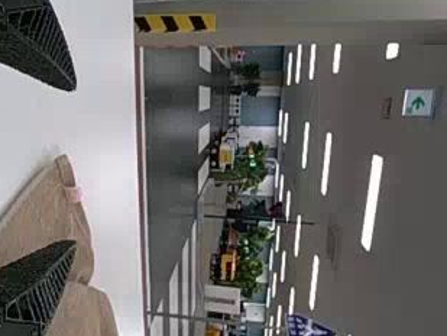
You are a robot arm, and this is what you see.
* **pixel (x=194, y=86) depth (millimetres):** 6134
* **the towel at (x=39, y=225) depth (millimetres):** 325
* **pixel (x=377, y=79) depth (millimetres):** 4295
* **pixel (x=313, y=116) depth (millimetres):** 8379
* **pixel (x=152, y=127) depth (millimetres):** 3483
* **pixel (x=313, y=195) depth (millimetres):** 7987
